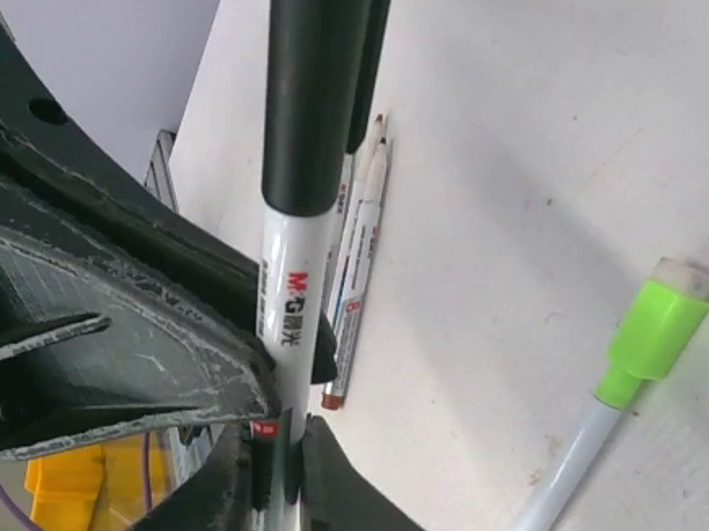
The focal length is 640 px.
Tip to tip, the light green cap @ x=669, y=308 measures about 1.6 inches.
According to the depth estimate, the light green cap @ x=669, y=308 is 6.3 inches from the camera.
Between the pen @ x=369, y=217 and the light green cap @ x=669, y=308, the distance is 6.3 inches.
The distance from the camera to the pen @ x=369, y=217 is 11.7 inches.
